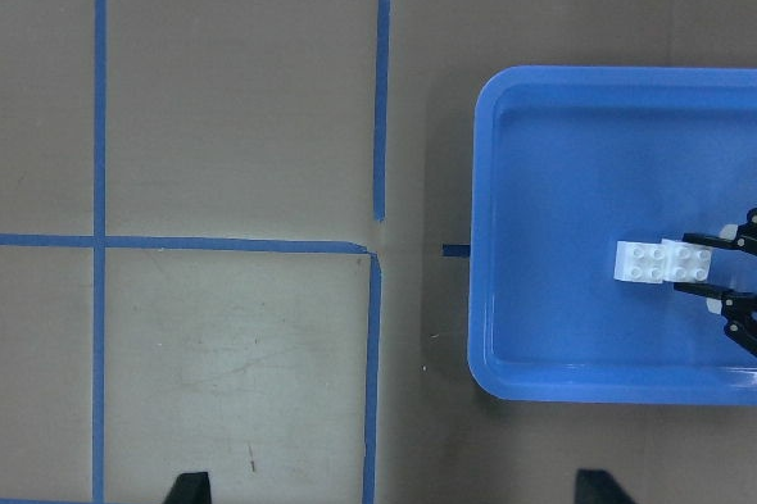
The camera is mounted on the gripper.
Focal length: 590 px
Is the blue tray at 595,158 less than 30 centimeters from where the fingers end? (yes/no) No
